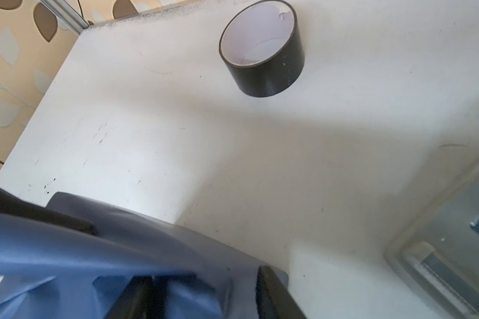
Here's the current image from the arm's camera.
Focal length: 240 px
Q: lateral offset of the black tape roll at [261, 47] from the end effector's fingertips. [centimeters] 7.4 centimeters to the right
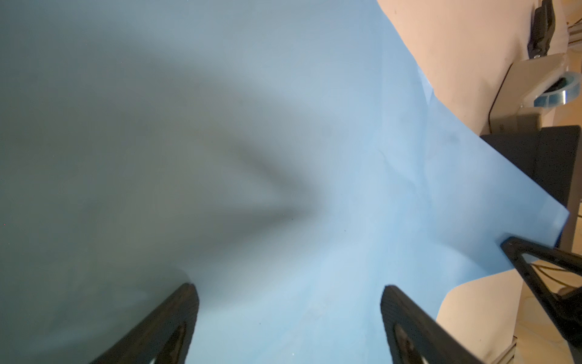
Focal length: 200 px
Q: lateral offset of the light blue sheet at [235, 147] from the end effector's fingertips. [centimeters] 2.7 centimeters to the left
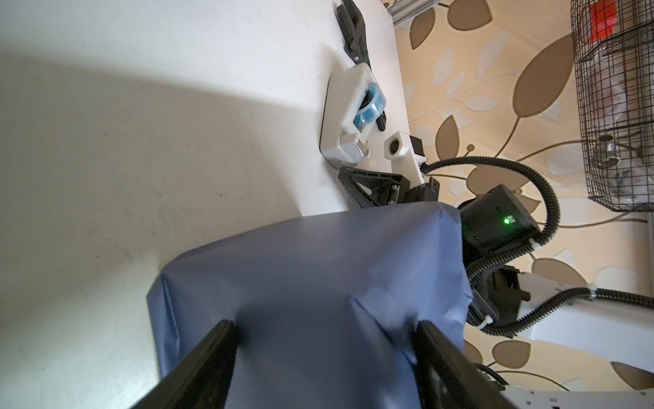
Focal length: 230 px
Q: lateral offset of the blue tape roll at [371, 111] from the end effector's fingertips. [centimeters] 5.6 centimeters to the right
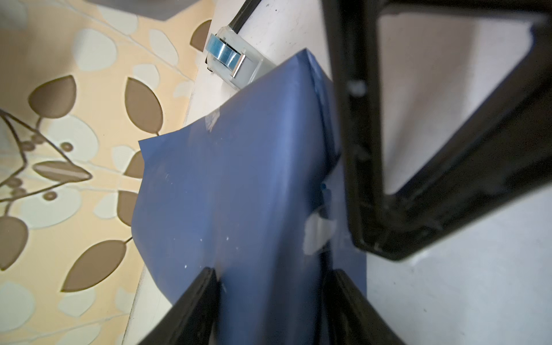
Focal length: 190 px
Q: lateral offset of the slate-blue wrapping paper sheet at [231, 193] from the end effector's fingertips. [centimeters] 2.2 centimeters to the left
